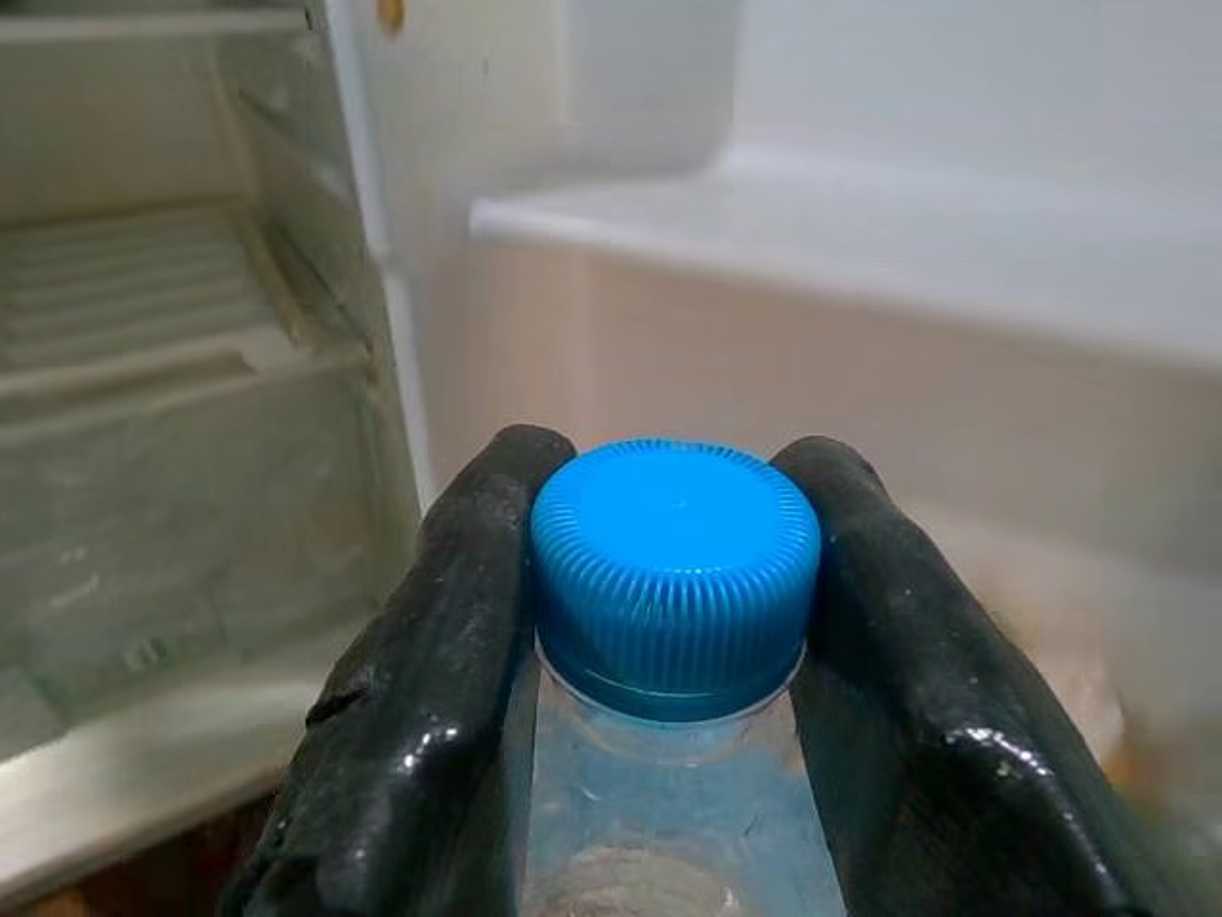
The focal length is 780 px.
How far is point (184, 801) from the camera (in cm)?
45.9
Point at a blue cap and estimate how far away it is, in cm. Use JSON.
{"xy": [676, 549], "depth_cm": 7.3}
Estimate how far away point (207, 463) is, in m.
0.461
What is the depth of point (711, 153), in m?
0.231
